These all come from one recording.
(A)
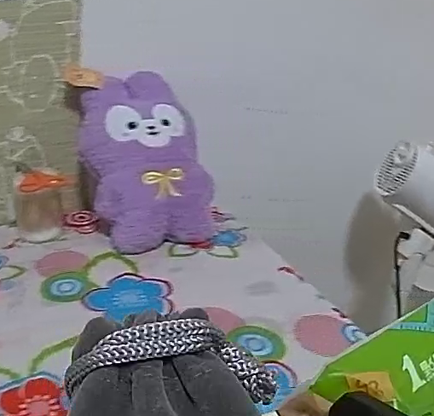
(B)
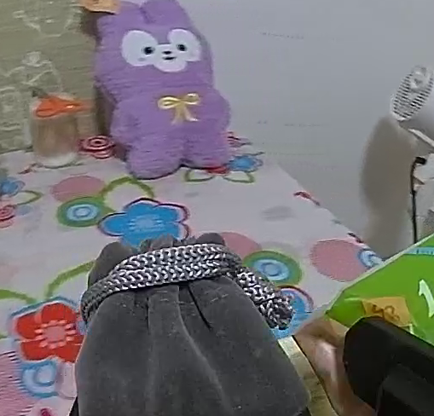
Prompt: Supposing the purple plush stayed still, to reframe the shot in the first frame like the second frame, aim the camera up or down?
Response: Down.

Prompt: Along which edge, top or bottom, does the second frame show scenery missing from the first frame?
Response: Bottom.

